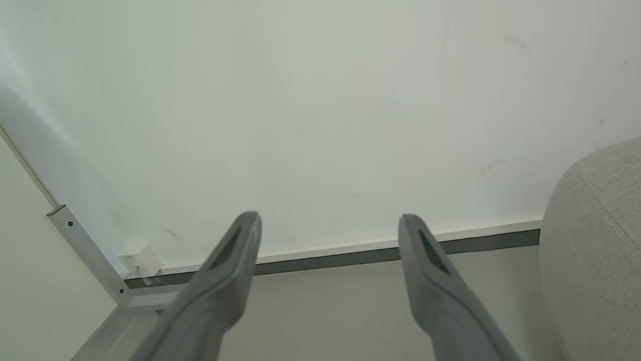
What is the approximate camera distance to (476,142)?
670 millimetres

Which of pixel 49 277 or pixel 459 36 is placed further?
pixel 49 277

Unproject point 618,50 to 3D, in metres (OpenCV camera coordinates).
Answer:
(0.477, -0.209, 0.542)

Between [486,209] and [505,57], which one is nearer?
[505,57]

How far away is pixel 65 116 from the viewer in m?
0.874

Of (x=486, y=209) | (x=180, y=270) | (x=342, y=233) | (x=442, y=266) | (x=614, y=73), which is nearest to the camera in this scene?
(x=442, y=266)

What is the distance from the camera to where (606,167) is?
0.370 metres

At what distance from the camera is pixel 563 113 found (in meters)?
0.608

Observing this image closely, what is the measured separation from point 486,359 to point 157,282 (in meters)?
1.151

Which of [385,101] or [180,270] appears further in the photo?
[180,270]

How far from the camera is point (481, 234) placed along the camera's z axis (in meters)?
0.743

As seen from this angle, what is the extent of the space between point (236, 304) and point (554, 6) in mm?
665

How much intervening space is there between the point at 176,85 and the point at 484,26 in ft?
1.978

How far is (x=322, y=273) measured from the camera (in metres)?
0.902

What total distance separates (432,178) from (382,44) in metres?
0.283

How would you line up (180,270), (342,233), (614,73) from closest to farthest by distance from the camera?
1. (614,73)
2. (342,233)
3. (180,270)

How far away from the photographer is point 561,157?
643mm

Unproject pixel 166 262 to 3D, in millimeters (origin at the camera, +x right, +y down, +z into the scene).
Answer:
(-461, 246, 1056)

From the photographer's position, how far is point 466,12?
0.574m

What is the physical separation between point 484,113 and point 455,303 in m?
0.643

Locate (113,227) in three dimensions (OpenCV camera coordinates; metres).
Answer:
(-0.600, 0.137, 1.032)

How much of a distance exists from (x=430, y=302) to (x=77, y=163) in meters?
1.088

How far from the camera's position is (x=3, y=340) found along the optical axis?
68.1 centimetres
